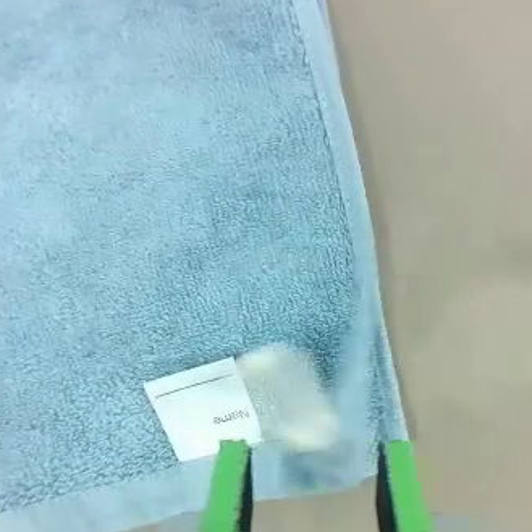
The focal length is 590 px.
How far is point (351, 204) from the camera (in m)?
0.187
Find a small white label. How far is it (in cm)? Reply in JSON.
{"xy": [204, 406], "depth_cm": 19.6}
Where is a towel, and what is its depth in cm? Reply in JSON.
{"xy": [122, 188], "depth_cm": 18.3}
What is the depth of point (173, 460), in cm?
19.9
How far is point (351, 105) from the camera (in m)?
0.182
